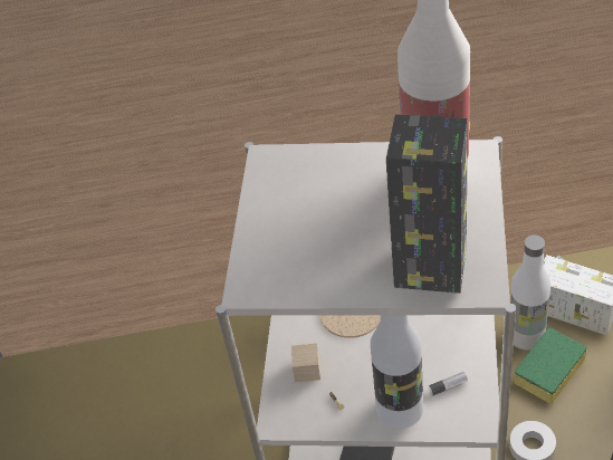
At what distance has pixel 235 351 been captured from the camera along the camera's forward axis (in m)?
1.146

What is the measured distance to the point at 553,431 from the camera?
1.566m

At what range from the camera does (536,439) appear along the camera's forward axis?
1560mm

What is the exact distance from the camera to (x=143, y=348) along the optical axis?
5.764 ft

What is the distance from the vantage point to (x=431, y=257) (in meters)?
1.042

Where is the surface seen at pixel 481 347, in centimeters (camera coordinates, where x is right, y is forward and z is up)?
(23.2, 134.8, -15.6)

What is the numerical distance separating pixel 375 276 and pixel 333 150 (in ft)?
0.689

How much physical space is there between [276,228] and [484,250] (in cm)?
23.6

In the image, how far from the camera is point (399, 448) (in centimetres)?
156.1

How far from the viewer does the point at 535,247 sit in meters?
1.517

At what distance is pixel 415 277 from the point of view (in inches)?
42.14

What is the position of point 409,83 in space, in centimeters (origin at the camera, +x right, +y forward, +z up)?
(10.7, 106.0, 15.3)

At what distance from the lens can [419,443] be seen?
1267 mm

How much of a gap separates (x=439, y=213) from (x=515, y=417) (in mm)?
700

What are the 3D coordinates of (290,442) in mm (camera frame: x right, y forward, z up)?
(-20, 1288, -267)
